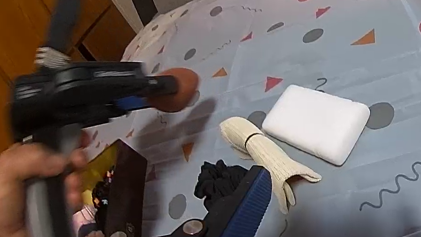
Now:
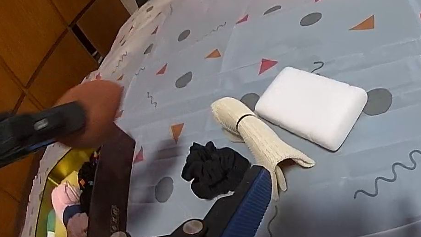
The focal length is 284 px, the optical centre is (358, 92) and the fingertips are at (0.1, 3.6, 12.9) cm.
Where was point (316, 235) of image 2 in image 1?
out of view
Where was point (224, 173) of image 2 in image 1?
[234, 189]
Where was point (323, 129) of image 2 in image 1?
[328, 145]
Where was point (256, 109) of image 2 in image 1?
[263, 127]
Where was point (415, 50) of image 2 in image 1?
[415, 63]
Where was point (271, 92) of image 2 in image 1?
[277, 110]
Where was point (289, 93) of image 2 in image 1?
[294, 111]
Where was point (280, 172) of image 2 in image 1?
[288, 187]
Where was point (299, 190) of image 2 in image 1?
[307, 204]
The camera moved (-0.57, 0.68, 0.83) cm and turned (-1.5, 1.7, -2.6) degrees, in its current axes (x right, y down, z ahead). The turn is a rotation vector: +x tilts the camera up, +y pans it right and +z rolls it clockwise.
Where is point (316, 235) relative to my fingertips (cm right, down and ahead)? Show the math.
Same point in image 1: out of view, so can't triangulate
Depth ≈ 18.5 cm
Right of the camera ≈ -3.1 cm
Down from the camera ≈ 10.3 cm
Offset = (right, down, depth) − fingertips = (-3.1, 10.3, 18.5) − (0.1, 3.6, 12.9) = (-3.2, 6.7, 5.6) cm
Is that point where the fingertips would close? no
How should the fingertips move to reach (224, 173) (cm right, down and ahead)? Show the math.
Same point in image 1: (234, 189)
Lens distortion: too large to triangulate
Depth ≈ 20.8 cm
Right of the camera ≈ -11.0 cm
Down from the camera ≈ 6.7 cm
Offset = (right, down, depth) − fingertips = (-11.0, 6.7, 20.8) − (0.1, 3.6, 12.9) = (-11.1, 3.1, 7.9) cm
Is that point where the fingertips would close? no
